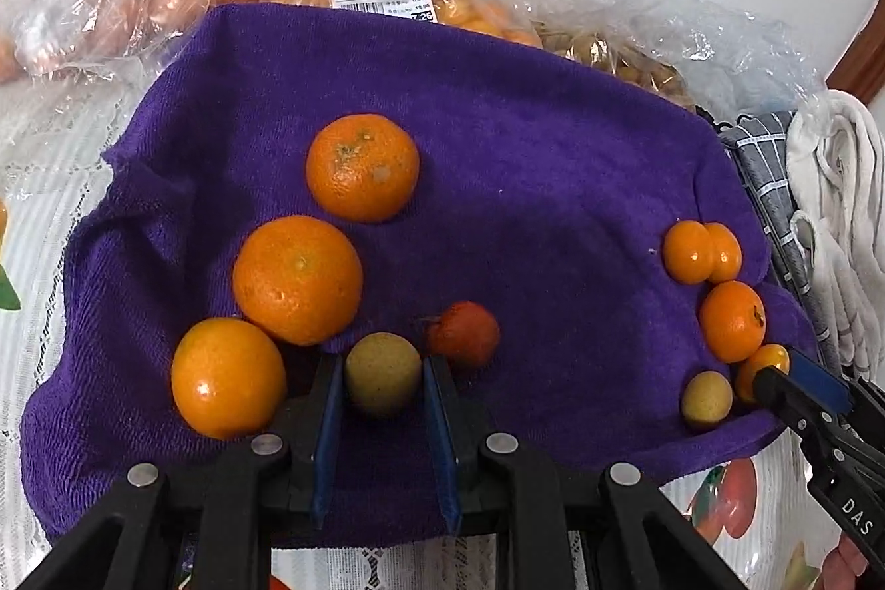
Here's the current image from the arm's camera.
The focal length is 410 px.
**Can you measure the small yellow fruit at [382, 369] to the small red fruit at [463, 333]?**
The vector from the small yellow fruit at [382, 369] to the small red fruit at [463, 333] has a length of 2.8 centimeters.

**open gripper how much for the small yellow fruit at [382, 369]?**
The breadth of the small yellow fruit at [382, 369] is about 2.2 centimeters.

**How far away from the viewer does the purple towel sit?**
Seen from the camera, the purple towel lies at a depth of 19.2 centimeters.

**How far into the scene is the small yellow fruit at [382, 369], counting from the camera?**
The small yellow fruit at [382, 369] lies at roughly 11.3 centimeters from the camera.

